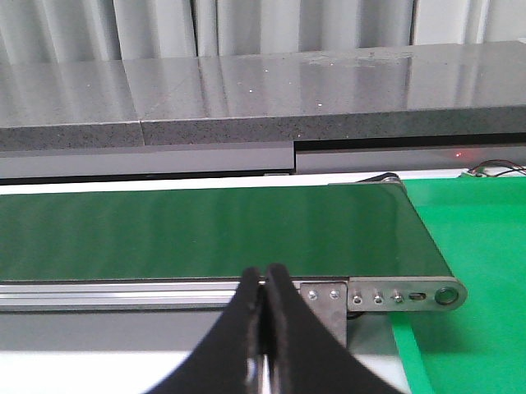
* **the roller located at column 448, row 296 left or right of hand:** Right
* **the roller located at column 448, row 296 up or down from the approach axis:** Down
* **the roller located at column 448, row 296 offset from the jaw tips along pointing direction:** 15 centimetres
